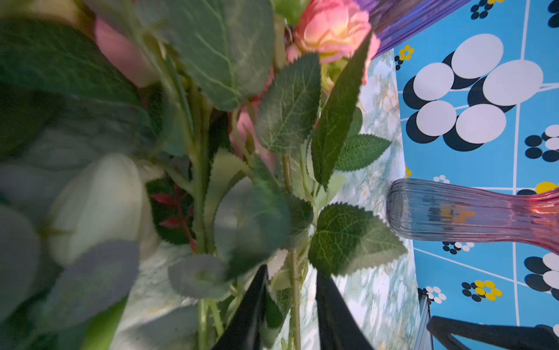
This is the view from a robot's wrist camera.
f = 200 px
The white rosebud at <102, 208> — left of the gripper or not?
Yes.
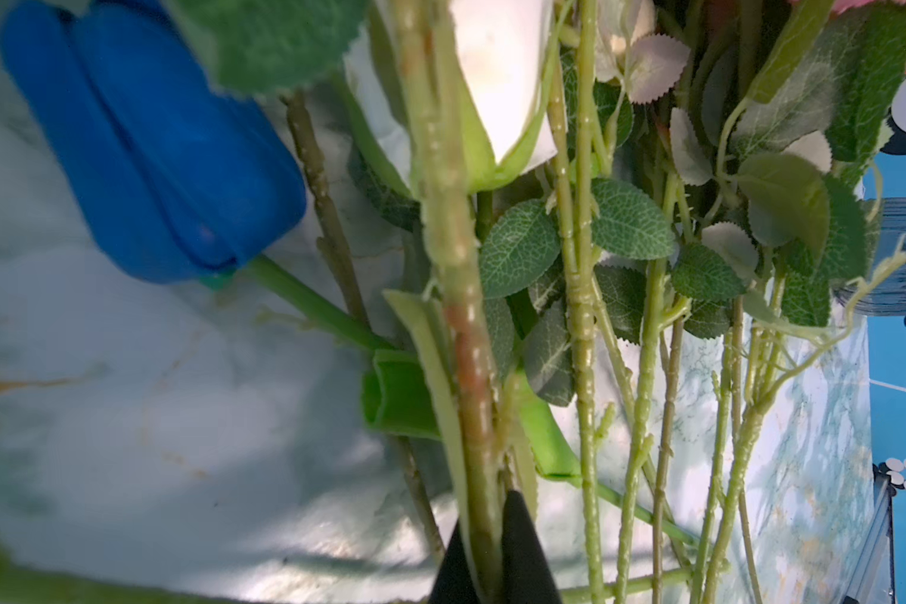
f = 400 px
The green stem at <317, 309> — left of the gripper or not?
Yes.
